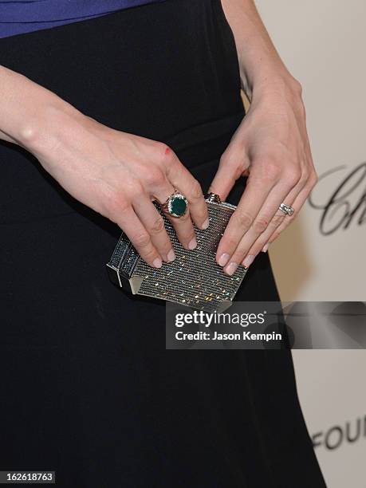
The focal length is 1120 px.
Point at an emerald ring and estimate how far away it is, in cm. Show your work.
Pixel: (175, 205)
Endpoints: (164, 211), (186, 198)
Size in pixels = √((186 - 164)² + (211 - 198)²) = 26 px
True size ≈ 2.1 cm
Depth = focal length × true size / size in pixels = 1120 × 2.1 / 26 = 90.5 cm
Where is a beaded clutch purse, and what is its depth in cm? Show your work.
Pixel: (185, 269)
Endpoints: (110, 278), (245, 269)
Size in pixels = √((245 - 110)² + (278 - 269)²) = 135 px
True size ≈ 12.4 cm
Depth = focal length × true size / size in pixels = 1120 × 12.4 / 135 = 102.9 cm
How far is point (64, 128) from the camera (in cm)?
91.0
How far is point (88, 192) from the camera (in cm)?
92.3
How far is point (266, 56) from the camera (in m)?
1.104
